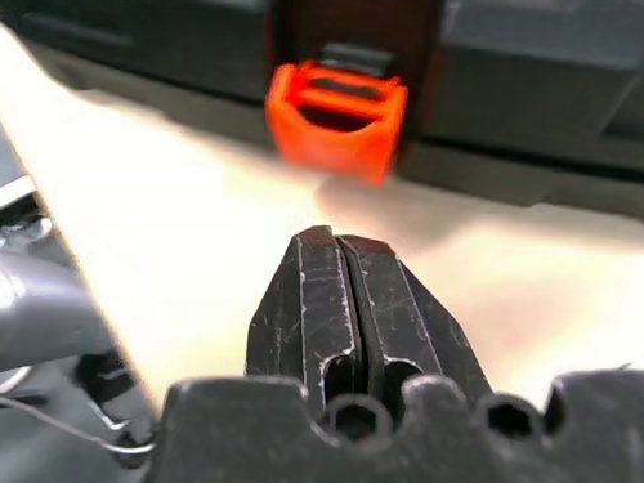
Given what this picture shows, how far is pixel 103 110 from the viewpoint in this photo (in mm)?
169

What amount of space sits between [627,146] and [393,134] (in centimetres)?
5.2

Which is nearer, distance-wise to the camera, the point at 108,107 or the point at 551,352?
the point at 551,352

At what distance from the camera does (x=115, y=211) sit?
153 millimetres

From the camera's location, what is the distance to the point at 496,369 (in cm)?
13.3

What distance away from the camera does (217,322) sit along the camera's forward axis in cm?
13.9

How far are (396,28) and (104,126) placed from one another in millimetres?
103

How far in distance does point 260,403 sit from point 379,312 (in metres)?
0.025

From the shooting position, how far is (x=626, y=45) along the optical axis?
103mm

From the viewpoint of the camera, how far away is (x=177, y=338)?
0.451 feet

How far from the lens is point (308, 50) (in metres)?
0.126

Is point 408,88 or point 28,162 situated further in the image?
point 28,162

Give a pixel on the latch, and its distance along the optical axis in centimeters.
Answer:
[334, 120], 12.7 centimeters

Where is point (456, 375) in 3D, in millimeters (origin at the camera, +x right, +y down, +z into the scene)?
(16, 16, 63)

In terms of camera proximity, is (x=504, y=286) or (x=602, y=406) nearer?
(x=602, y=406)

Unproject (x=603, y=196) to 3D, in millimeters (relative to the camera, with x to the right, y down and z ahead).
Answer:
(73, -12, 135)

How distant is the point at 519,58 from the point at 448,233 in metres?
0.056

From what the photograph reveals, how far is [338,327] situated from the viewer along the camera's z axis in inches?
2.61
